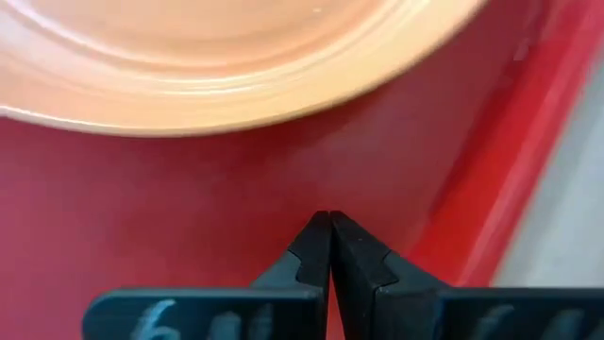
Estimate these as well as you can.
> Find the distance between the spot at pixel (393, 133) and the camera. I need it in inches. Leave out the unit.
5.0
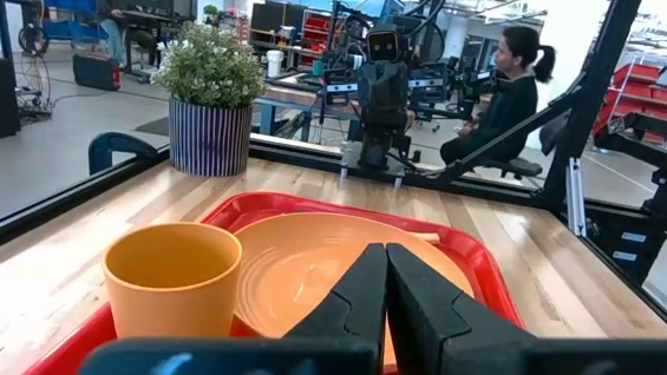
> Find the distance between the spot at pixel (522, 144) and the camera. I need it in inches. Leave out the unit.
28.3
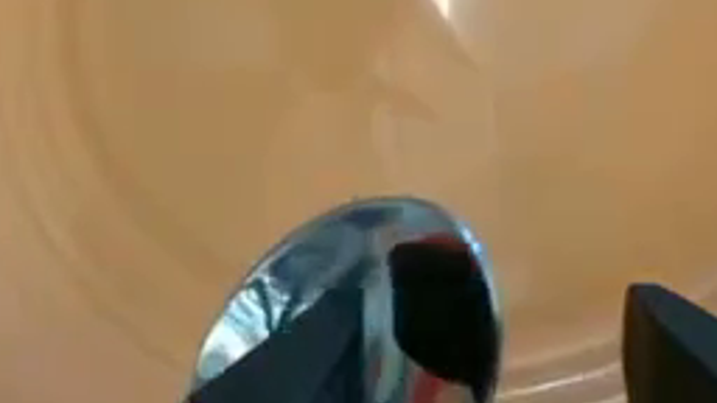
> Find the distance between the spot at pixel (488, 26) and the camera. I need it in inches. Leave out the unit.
6.7
